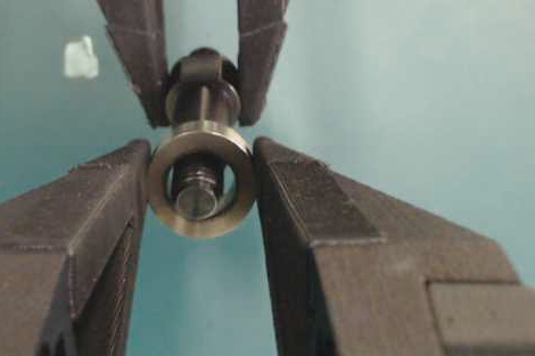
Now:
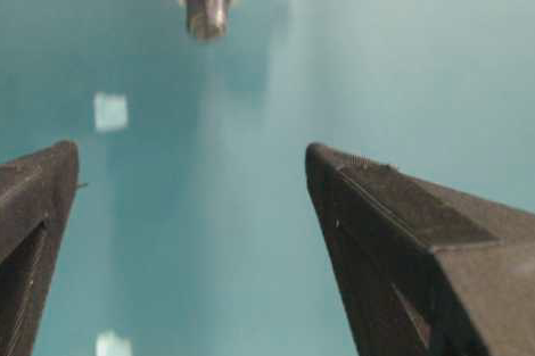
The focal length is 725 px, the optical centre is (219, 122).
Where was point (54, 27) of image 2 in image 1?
[11, 196]
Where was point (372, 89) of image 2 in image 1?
hidden
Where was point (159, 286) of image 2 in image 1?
out of view
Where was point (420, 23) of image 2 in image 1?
[454, 197]
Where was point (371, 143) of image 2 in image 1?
hidden
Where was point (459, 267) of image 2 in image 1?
on the gripper
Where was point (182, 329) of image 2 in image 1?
out of view
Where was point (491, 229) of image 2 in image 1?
on the gripper
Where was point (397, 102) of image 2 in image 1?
hidden
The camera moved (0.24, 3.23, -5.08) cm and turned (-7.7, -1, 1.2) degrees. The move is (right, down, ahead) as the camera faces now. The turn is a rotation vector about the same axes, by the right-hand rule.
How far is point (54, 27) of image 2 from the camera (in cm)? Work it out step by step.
In image 1: (11, 196)
Lens distortion: small
Without the rotation = (11, 196) rotated by (7.7, 1, -1.2) degrees = (26, 102)
Shift in y = 102 − 27 = 75 px
Pixels from centre = 102 − 122 = -20 px
Depth = (focal length × move down − pixels from centre × move ahead) / shift = (725 × 3.23 − (-20) × (-5.08)) / 75 = (2341.75 − 101.6) / 75 = 2240.15 / 75 = 29.9 cm
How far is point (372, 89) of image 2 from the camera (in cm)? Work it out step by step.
In image 1: hidden, so can't triangulate
Depth ≈ 29.2 cm
